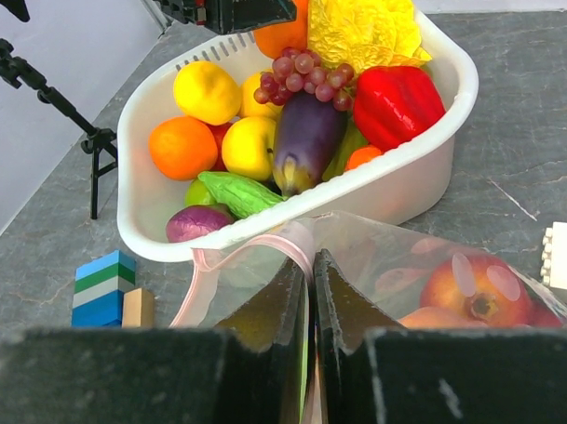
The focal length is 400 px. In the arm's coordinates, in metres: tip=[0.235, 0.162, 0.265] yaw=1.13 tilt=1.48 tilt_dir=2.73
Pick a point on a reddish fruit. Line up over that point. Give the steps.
Reddish fruit: at (218, 130)
Spot straight below the gripper: (401, 385)
Error right in the image ≈ -0.167 m
Error up in the image ≈ 0.270 m
Image right, in the arm's axes = (cos(yaw), sin(yaw)) = (cos(1.13), sin(1.13)) = (0.427, 0.904)
Image up, in the arm's axes = (-sin(yaw), cos(yaw)) = (-0.904, 0.427)
Move = error right × image right + error up × image up = -0.167 × (0.427, 0.904) + 0.270 × (-0.904, 0.427) = (-0.315, -0.036) m
New position = tip + move = (0.235, 0.162) + (-0.315, -0.036) = (-0.080, 0.126) m
Distance to move = √((-0.315)² + (-0.036)²) = 0.317 m
Lined up to begin with (within 0.02 m)? 0.317 ≥ 0.02, so no
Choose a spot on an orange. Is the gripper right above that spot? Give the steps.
Orange: at (182, 145)
Spot straight below the gripper: (401, 385)
Error right in the image ≈ -0.192 m
Error up in the image ≈ 0.234 m
Image right, in the arm's axes = (cos(yaw), sin(yaw)) = (cos(1.13), sin(1.13)) = (0.427, 0.904)
Image up, in the arm's axes = (-sin(yaw), cos(yaw)) = (-0.904, 0.427)
Move = error right × image right + error up × image up = -0.192 × (0.427, 0.904) + 0.234 × (-0.904, 0.427) = (-0.294, -0.074) m
New position = tip + move = (0.235, 0.162) + (-0.294, -0.074) = (-0.059, 0.088) m
Distance to move = √((-0.294)² + (-0.074)²) = 0.303 m
Lined up (within 0.02 m)? 0.303 ≥ 0.02, so no
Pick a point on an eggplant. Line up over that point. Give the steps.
Eggplant: at (311, 125)
Spot straight below the gripper: (401, 385)
Error right in the image ≈ -0.046 m
Error up in the image ≈ 0.220 m
Image right, in the arm's axes = (cos(yaw), sin(yaw)) = (cos(1.13), sin(1.13)) = (0.427, 0.904)
Image up, in the arm's axes = (-sin(yaw), cos(yaw)) = (-0.904, 0.427)
Move = error right × image right + error up × image up = -0.046 × (0.427, 0.904) + 0.220 × (-0.904, 0.427) = (-0.219, 0.052) m
New position = tip + move = (0.235, 0.162) + (-0.219, 0.052) = (0.016, 0.214) m
Distance to move = √((-0.219)² + 0.052²) = 0.225 m
Lined up to begin with (within 0.02 m)? 0.225 ≥ 0.02, so no
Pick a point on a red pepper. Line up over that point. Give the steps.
Red pepper: at (398, 107)
Spot straight below the gripper: (401, 385)
Error right in the image ≈ 0.040 m
Error up in the image ≈ 0.192 m
Image right, in the arm's axes = (cos(yaw), sin(yaw)) = (cos(1.13), sin(1.13)) = (0.427, 0.904)
Image up, in the arm's axes = (-sin(yaw), cos(yaw)) = (-0.904, 0.427)
Move = error right × image right + error up × image up = 0.040 × (0.427, 0.904) + 0.192 × (-0.904, 0.427) = (-0.156, 0.118) m
New position = tip + move = (0.235, 0.162) + (-0.156, 0.118) = (0.079, 0.280) m
Distance to move = √((-0.156)² + 0.118²) = 0.196 m
Lined up to begin with (within 0.02 m)? 0.196 ≥ 0.02, so no
